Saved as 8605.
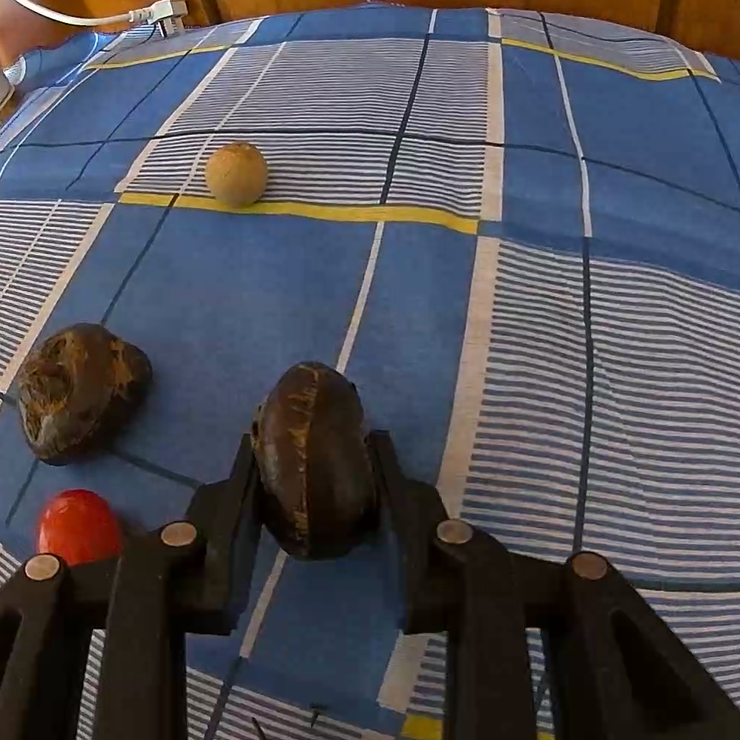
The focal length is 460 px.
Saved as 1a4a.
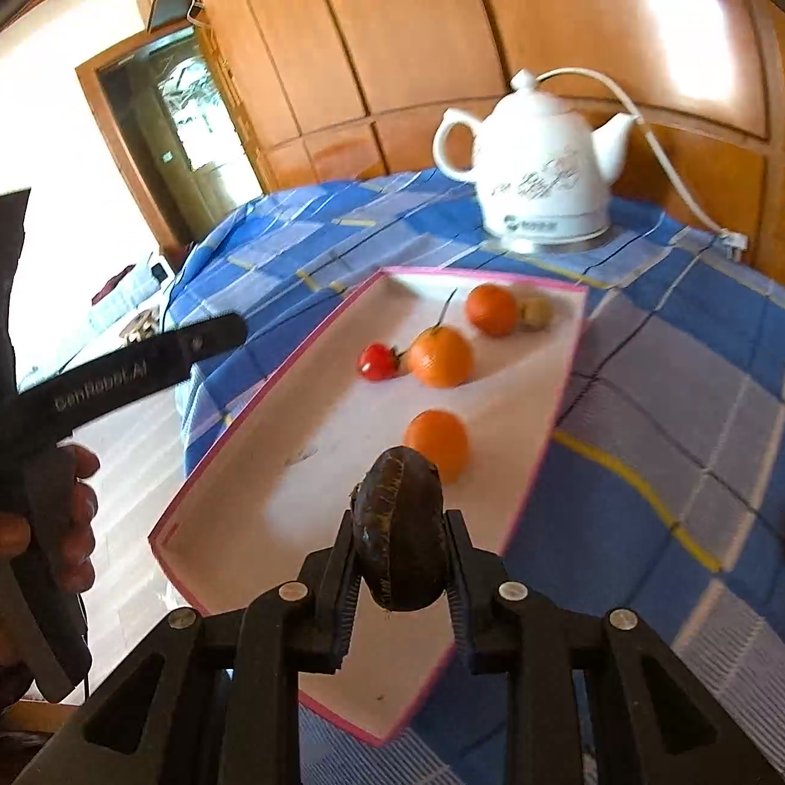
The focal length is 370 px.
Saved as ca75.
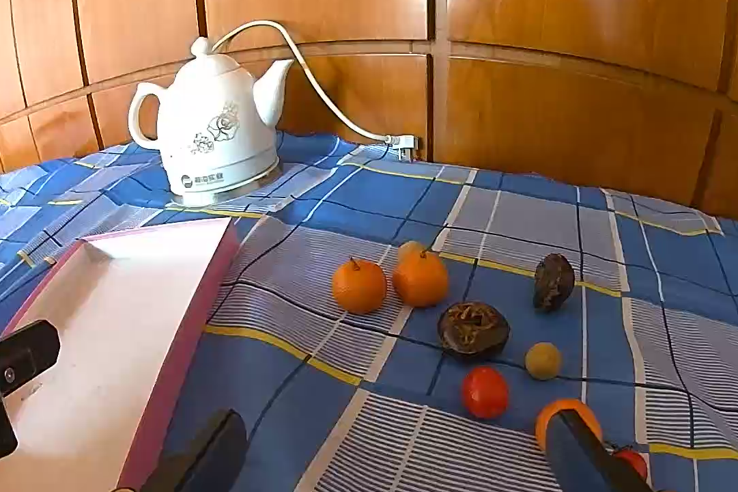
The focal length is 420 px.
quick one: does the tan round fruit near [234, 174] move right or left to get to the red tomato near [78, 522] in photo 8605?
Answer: left
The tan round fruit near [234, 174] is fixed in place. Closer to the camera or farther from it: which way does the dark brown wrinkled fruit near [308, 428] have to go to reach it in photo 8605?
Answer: farther
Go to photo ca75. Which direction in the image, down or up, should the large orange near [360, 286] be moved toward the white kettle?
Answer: up
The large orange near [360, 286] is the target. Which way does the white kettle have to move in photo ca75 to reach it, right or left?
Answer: right
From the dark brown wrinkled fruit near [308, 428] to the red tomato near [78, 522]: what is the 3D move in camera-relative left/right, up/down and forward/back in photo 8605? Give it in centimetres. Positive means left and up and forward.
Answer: (6.2, -3.2, 1.2)
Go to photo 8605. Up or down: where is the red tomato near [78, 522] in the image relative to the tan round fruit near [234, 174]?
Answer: down
